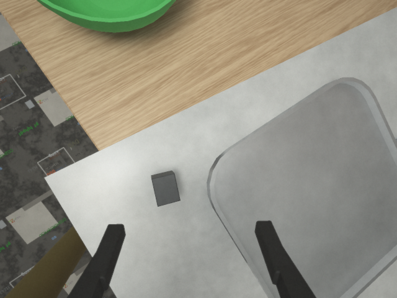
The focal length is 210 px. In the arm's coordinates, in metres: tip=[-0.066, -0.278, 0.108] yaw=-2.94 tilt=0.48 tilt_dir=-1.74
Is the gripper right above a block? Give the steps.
Block: at (165, 188)
Where the gripper would land: (171, 190)
Error right in the picture ≈ -0.006 m
Error up in the picture ≈ 0.003 m
Picture right, in the arm's axes = (cos(yaw), sin(yaw)) = (cos(-2.94), sin(-2.94)) = (-0.980, -0.200)
Picture up, in the arm's axes = (-sin(yaw), cos(yaw)) = (0.200, -0.980)
Move = error right × picture right + error up × picture up = -0.006 × (-0.980, -0.200) + 0.003 × (0.200, -0.980) = (0.006, -0.002) m
New position = tip + move = (-0.066, -0.278) + (0.006, -0.002) = (-0.060, -0.280) m
Length of the move = √(0.006² + (-0.002)²) = 0.006 m
Lined up (within 0.02 m)? 0.006 < 0.02, so yes
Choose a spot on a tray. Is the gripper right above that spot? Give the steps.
Tray: at (315, 190)
Where the gripper would land: (171, 190)
Error right in the picture ≈ 0.207 m
Error up in the picture ≈ -0.016 m
Picture right, in the arm's axes = (cos(yaw), sin(yaw)) = (cos(-2.94), sin(-2.94)) = (-0.980, -0.200)
Picture up, in the arm's axes = (-sin(yaw), cos(yaw)) = (0.200, -0.980)
Move = error right × picture right + error up × picture up = 0.207 × (-0.980, -0.200) + (-0.016) × (0.200, -0.980) = (-0.206, -0.026) m
New position = tip + move = (-0.066, -0.278) + (-0.206, -0.026) = (-0.272, -0.304) m
Length of the move = √((-0.206)² + (-0.026)²) = 0.208 m
Lined up (within 0.02 m)? 0.208 ≥ 0.02, so no
